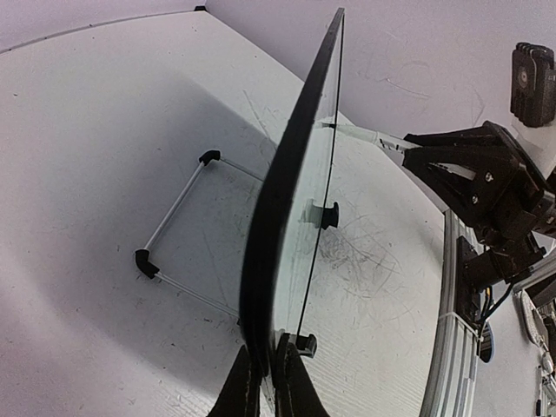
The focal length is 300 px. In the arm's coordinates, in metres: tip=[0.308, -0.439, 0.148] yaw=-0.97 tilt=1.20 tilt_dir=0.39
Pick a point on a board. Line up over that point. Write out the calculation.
Board: pixel (287, 182)
Spot straight below the gripper: (181, 378)
Gap right in the image ≈ -0.026 m (measured parallel to the ground, though from here the point appears right of the landing spot)
Gap up in the image ≈ 0.022 m
Image right, in the arm's axes = (cos(yaw), sin(yaw)) = (cos(-0.97), sin(-0.97)) = (0.565, -0.825)
Image up, in the arm's axes = (-sin(yaw), cos(yaw)) = (0.825, 0.565)
Move = gap right · image right + gap up · image up = -0.026 · (0.565, -0.825) + 0.022 · (0.825, 0.565) = (0.003, 0.034) m
New position = tip + move = (0.308, -0.439) + (0.003, 0.034) = (0.311, -0.405) m
Distance to move = √(0.003² + 0.034²) = 0.034 m
Lined up before the move (within 0.02 m)? 0.034 ≥ 0.02, so no
